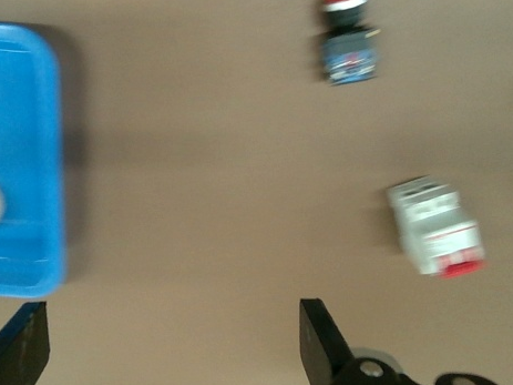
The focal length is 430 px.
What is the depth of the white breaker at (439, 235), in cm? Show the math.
Real span ≈ 8.9 cm
Opposite edges: (423, 177), (450, 275)
Apparent span = √((450 − 423)² + (275 − 177)²) = 102 px
Depth = focal length × real span ÷ apparent span = 430 × 8.9 ÷ 102 = 37.5 cm
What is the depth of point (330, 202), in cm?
41.8
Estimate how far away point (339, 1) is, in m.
0.33
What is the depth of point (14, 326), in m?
0.13
